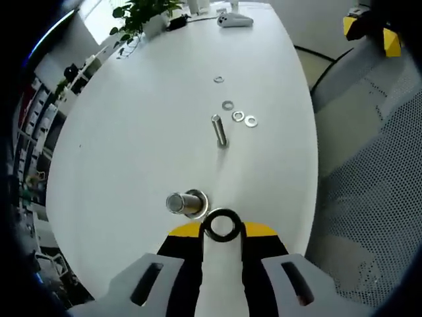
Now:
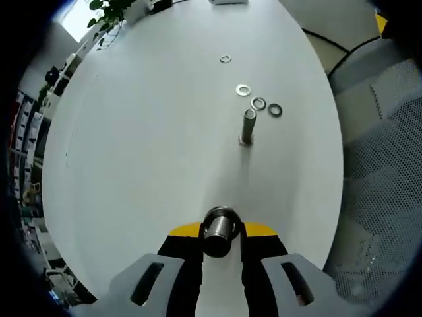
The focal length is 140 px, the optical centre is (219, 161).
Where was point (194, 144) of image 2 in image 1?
[183, 146]
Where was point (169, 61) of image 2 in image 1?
[175, 78]
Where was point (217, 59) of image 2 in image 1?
[212, 79]
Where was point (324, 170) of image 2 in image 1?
[295, 174]
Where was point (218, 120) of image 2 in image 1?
[204, 128]
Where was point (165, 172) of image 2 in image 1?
[159, 165]
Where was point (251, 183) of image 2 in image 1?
[223, 179]
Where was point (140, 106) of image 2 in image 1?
[147, 113]
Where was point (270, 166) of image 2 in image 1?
[241, 167]
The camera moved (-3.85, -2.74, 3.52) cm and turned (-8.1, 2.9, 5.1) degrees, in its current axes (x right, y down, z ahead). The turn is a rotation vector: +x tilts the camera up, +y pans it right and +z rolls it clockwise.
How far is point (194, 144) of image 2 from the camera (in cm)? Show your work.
In image 1: (183, 146)
Lens distortion: small
With the camera's turn undone = (183, 146) rotated by (8.1, -2.9, -5.1) degrees = (172, 129)
Parallax in x = 172 - 194 = -22 px
Pixels from centre = 172 - 219 = -47 px
Depth = (focal length × move right - pixels from centre × move ahead) / parallax = (140 × (-3.85) - (-47) × 3.52) / (-22) = (-539 - (-165.44)) / (-22) = -373.56 / (-22) = 17.0 cm
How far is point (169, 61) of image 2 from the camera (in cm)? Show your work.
In image 1: (175, 78)
Lens distortion: too large to triangulate
Estimated depth ≈ 20.4 cm
